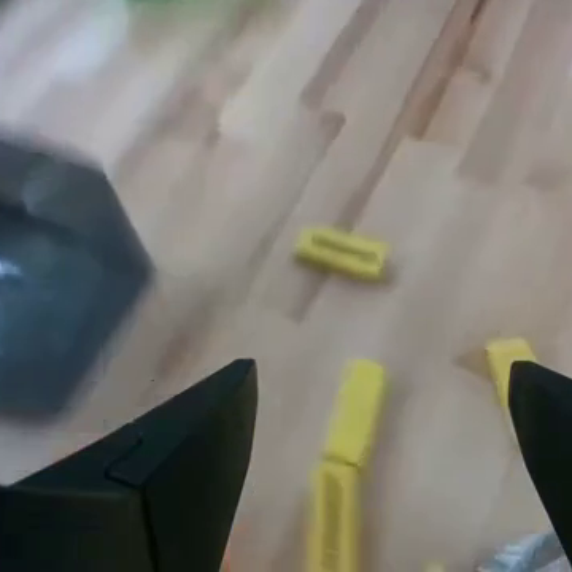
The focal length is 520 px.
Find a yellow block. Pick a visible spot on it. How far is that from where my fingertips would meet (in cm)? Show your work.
Where the fingertips would meet: pixel (384, 382), depth: about 11.0 cm
Yellow block: pixel (334, 248), depth: about 30.9 cm
Ahead = object depth - fingertip depth = 30.9 - 11.0 = 19.9 cm
Right of the fingertips: about -1.1 cm
Down from the fingertips: about -4.5 cm
Total distance = sqrt(ahead^2 + right^2 + down^2) = sqrt(19.9^2 + (-1.1)^2 + (-4.5)^2) = 20.4 cm
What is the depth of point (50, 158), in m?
0.27
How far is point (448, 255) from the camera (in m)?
0.31
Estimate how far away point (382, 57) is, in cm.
39.4
